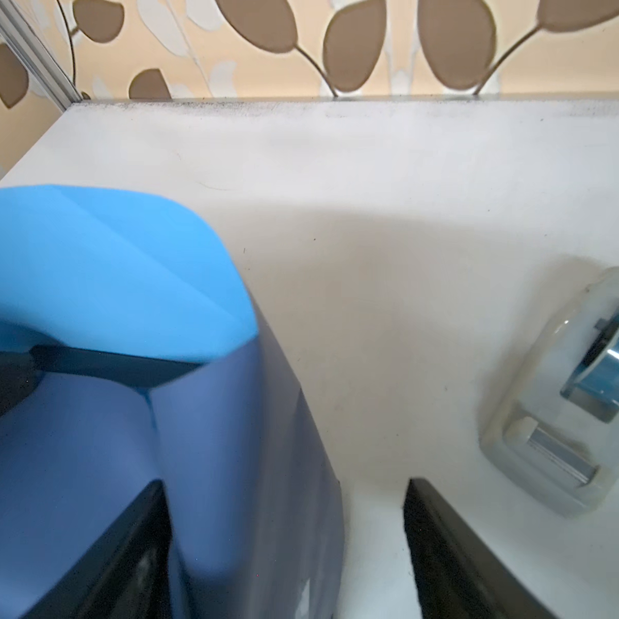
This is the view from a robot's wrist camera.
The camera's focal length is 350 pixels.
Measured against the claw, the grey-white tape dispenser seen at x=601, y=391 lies right.
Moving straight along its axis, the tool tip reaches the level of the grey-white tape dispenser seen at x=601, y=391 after 6.5 centimetres.
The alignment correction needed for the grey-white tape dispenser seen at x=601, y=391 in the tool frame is 15.1 centimetres to the right and 2.2 centimetres down.
